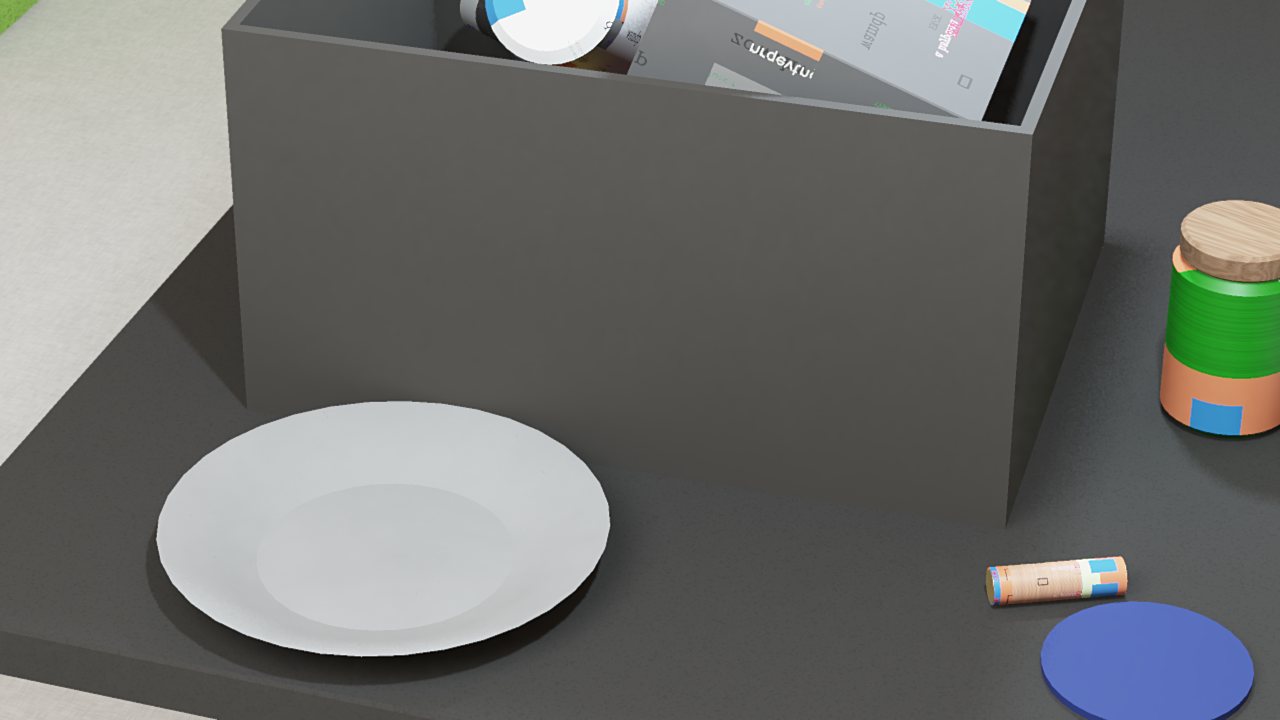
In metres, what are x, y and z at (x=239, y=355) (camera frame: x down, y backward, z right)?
(-0.002, -1.838, -0.214)

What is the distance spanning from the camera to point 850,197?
1627 millimetres

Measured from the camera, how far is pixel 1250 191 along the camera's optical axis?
6.547 feet

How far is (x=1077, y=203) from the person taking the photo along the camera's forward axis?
1.794 meters

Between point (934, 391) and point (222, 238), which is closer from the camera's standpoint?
point (934, 391)

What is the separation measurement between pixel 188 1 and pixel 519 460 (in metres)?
2.063

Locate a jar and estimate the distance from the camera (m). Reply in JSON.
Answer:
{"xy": [1225, 321], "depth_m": 1.728}

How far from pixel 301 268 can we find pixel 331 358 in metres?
0.053

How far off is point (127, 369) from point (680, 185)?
35.2cm

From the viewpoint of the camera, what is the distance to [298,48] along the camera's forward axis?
167.0cm

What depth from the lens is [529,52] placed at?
5.641 feet

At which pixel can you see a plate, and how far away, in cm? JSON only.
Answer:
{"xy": [383, 528], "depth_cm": 169.2}

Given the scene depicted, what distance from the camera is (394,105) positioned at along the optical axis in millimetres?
1671

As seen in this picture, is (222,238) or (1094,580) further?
(222,238)

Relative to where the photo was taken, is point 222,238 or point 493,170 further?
point 222,238

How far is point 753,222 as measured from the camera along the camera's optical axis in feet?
5.410

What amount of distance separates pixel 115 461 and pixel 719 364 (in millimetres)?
315

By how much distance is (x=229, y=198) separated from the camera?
3.320m

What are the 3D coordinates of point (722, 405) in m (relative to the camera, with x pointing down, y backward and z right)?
(0.023, -1.708, 0.041)
